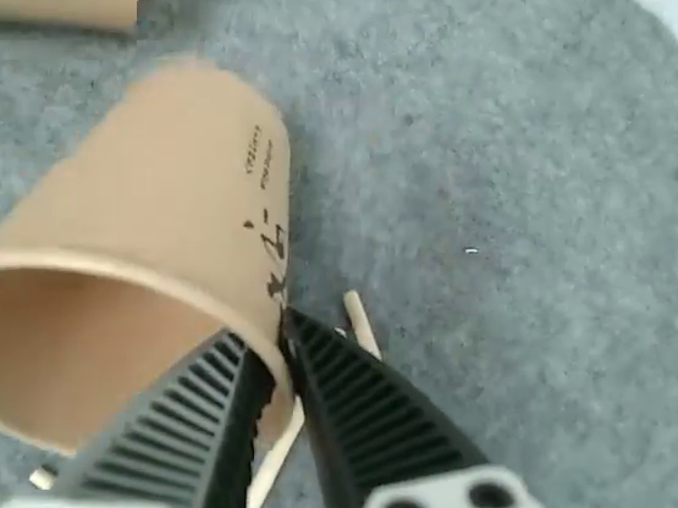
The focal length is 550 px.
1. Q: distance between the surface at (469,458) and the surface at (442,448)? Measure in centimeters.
Just about 0.4 cm.
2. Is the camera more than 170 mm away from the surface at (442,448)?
no
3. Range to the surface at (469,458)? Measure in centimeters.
8.4 cm or so.
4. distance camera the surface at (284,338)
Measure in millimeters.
Its depth is about 115 mm.
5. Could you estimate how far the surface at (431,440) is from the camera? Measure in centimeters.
Around 8.7 cm.
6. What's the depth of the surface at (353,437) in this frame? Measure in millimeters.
Roughly 87 mm from the viewpoint.
